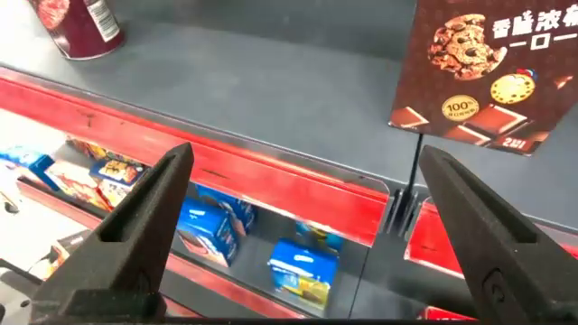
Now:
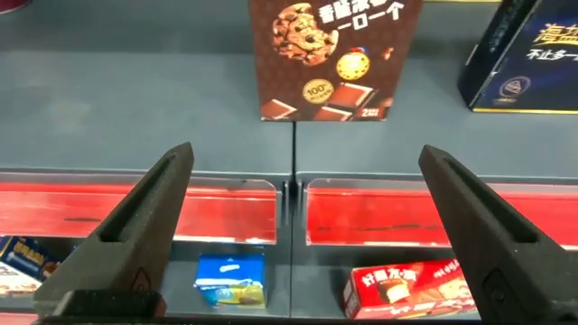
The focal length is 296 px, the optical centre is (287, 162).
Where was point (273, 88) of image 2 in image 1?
[412, 95]
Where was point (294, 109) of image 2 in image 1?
[426, 121]
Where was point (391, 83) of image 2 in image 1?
[554, 116]
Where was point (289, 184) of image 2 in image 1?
[403, 193]
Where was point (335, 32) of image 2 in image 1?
[504, 49]
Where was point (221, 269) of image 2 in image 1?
[296, 257]
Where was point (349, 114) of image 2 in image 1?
[488, 139]
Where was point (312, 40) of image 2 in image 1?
[473, 54]
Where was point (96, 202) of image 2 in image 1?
[223, 159]
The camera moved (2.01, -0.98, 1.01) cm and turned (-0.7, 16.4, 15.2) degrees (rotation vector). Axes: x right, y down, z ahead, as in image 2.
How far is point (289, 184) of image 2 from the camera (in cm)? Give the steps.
Same point in image 1: (403, 193)
Lens distortion: small
Corrected for the turn = (403, 193) rotated by (0.7, -16.4, -15.2) degrees = (317, 169)
Disparity in x = 317 - 289 = 28 px
Pixels from centre = 317 - 287 = 30 px
Depth = (focal length · move right - pixels from centre · move ahead) / disparity = (296 · 2.01 - 30 · 1.01) / 28 = (594.96 - 30.3) / 28 = 564.66 / 28 = 20.2 cm
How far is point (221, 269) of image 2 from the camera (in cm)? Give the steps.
Same point in image 1: (296, 257)
Lens distortion: small
Corrected for the turn = (296, 257) rotated by (0.7, -16.4, -15.2) degrees = (236, 261)
Disparity in x = 236 - 221 = 15 px
Pixels from centre = 236 - 287 = -51 px
Depth = (focal length · move right - pixels from centre · move ahead) / disparity = (296 · 2.01 - (-51) · 1.01) / 15 = (594.96 - (-51.51)) / 15 = 646.47 / 15 = 43.1 cm
